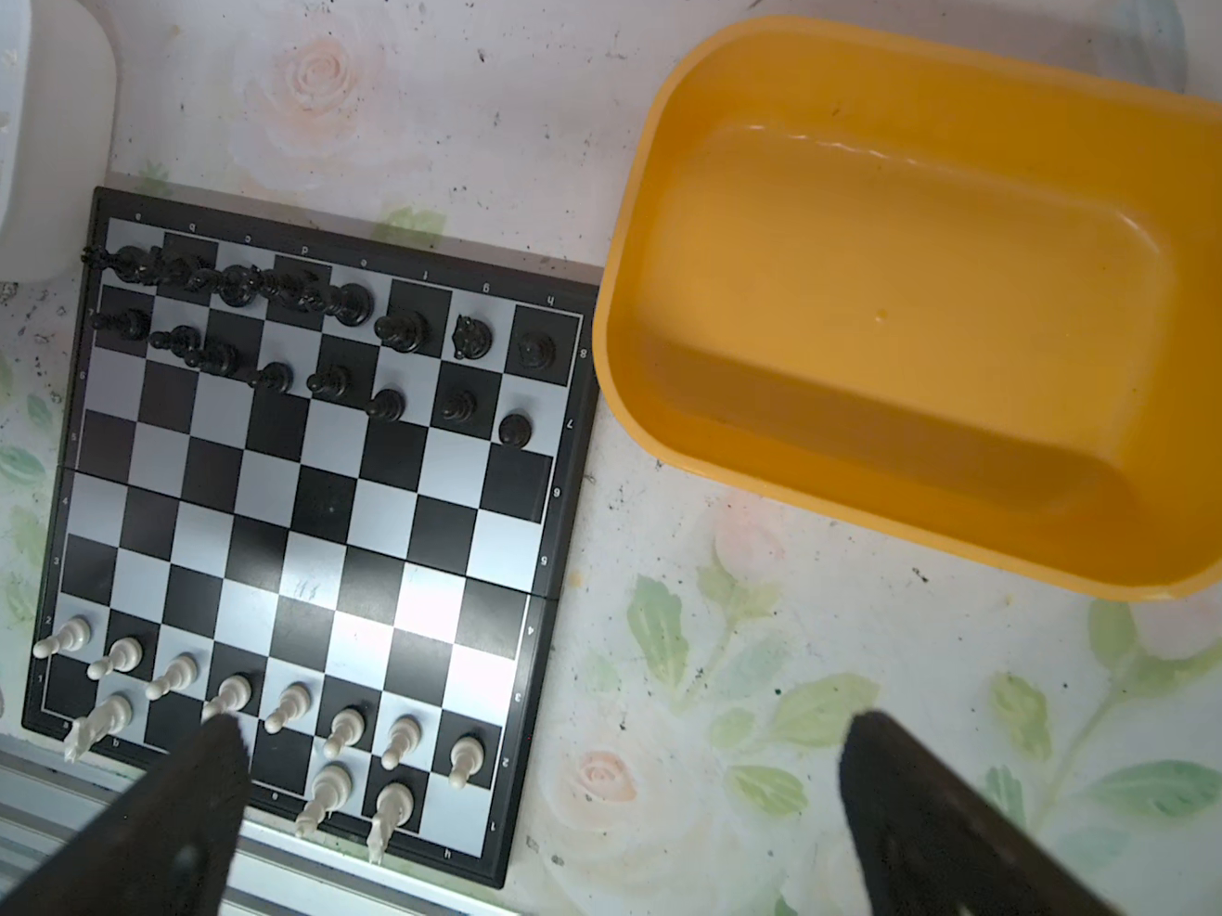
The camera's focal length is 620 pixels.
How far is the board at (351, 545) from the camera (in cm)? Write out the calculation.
Actual span: about 27.9 cm
Opposite edges: (57, 489), (561, 586)
Span in the image = sqrt((561 - 57)^2 + (586 - 489)^2) = 513 px
Distance = focal length * actual span / span in the image = 620 * 27.9 / 513 = 33.7 cm
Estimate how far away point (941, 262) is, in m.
0.283
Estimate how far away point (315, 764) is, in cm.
32.3
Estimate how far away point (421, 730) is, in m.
0.314
